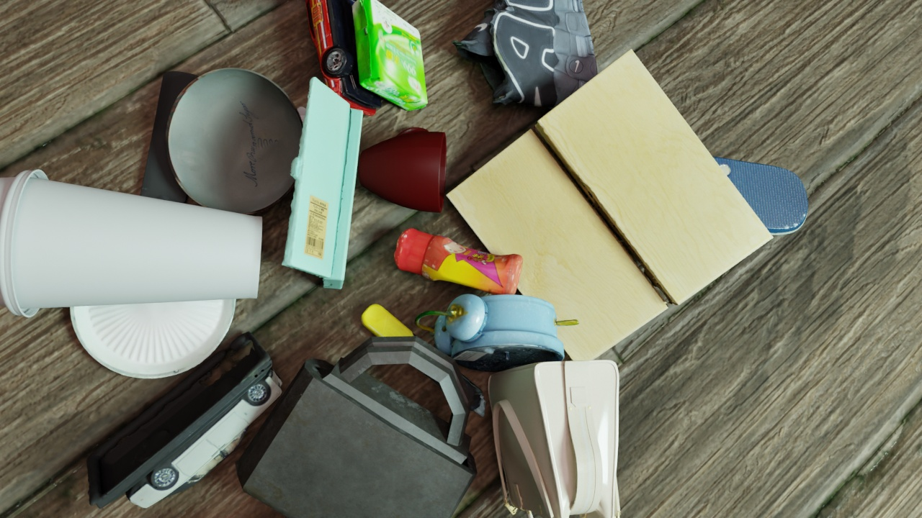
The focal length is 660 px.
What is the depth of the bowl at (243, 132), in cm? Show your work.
Endpoints: (235, 68), (235, 212)
Actual span ≈ 15.0 cm
Span in pixels = 212 - 68 = 144 px
Distance from the camera = focal length × actual span / span in pixels = 660 × 15.0 / 144 = 68.8 cm
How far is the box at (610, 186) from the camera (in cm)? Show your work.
Endpoints: (519, 291), (706, 148)
Actual span ≈ 25.8 cm
Span in pixels = √((706 - 519)² + (291 - 148)²) = 235 px
Distance from the camera = focal length × actual span / span in pixels = 660 × 25.8 / 235 = 72.5 cm
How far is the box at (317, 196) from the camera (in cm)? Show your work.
Endpoints: (332, 90), (312, 274)
Actual span ≈ 18.8 cm
Span in pixels = √((332 - 312)² + (274 - 90)²) = 185 px
Distance from the camera = focal length × actual span / span in pixels = 660 × 18.8 / 185 = 67.1 cm
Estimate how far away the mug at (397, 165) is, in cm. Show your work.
Endpoints: (357, 170), (445, 170)
Actual span ≈ 9.7 cm
Span in pixels = 445 - 357 = 88 px
Distance from the camera = focal length × actual span / span in pixels = 660 × 9.7 / 88 = 72.7 cm
